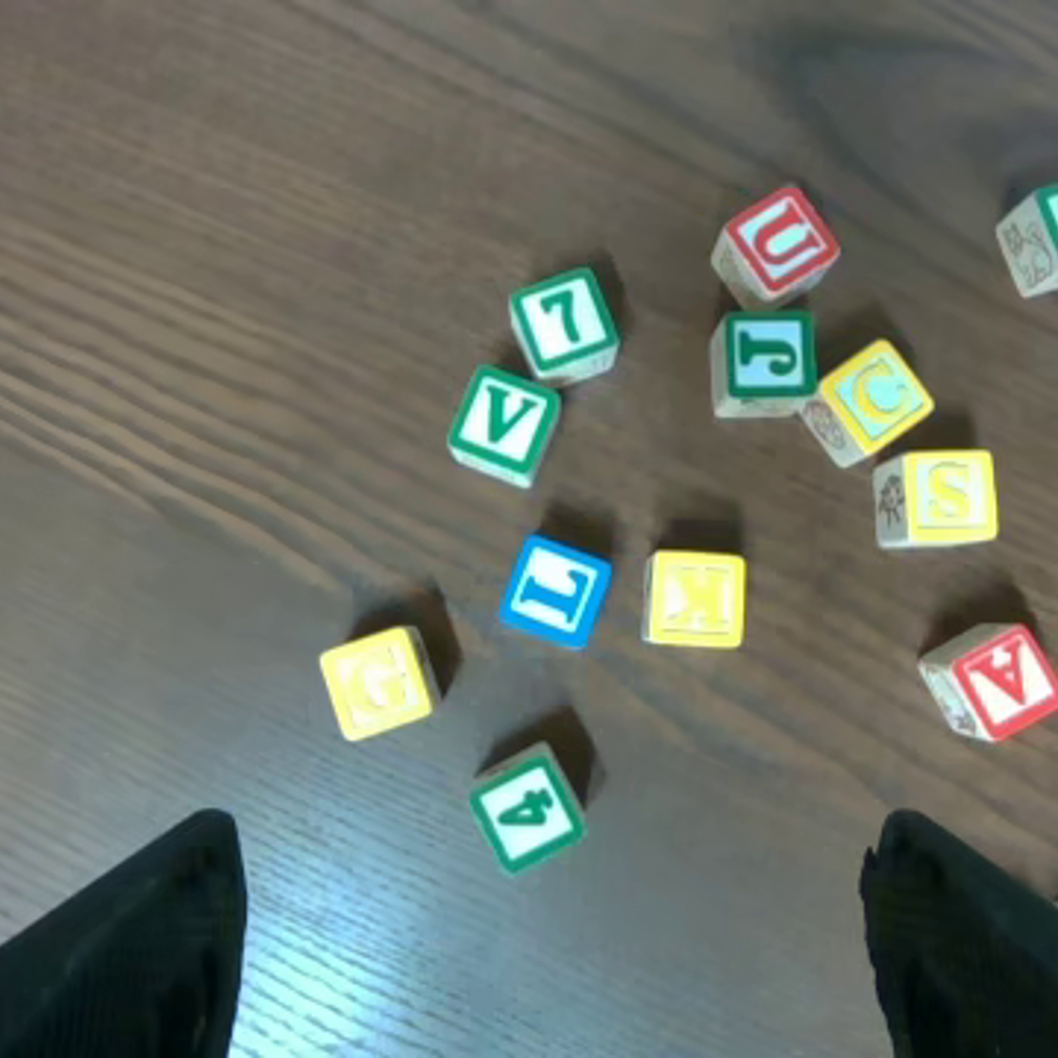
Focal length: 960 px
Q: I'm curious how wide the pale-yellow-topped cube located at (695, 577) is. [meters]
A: 0.032 meters
